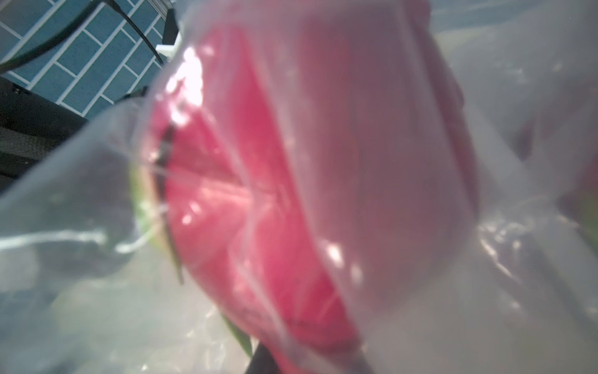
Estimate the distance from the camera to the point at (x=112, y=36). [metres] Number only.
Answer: 0.513
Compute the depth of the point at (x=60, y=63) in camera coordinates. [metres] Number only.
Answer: 0.459
